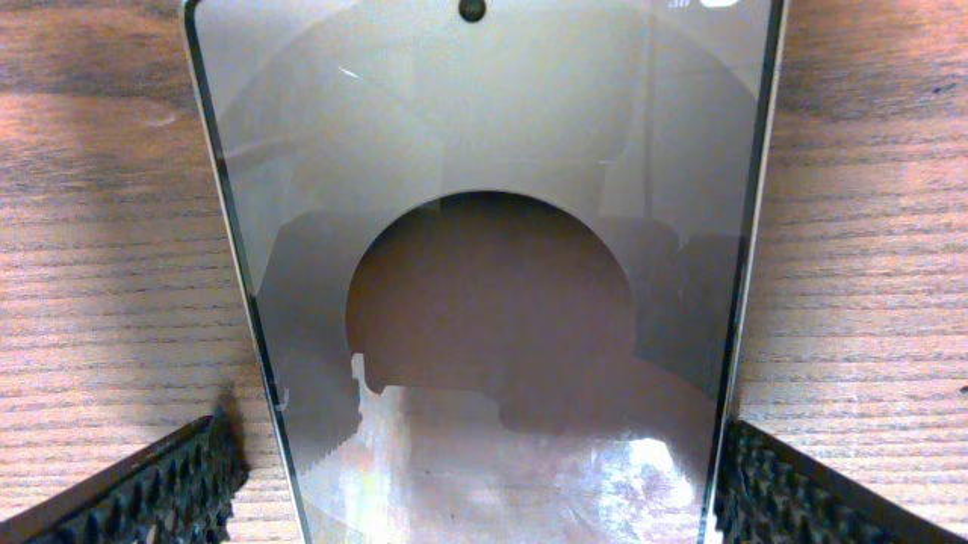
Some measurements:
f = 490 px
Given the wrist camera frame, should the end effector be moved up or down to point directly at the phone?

Up.

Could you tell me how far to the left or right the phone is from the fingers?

Right by 0.1 cm.

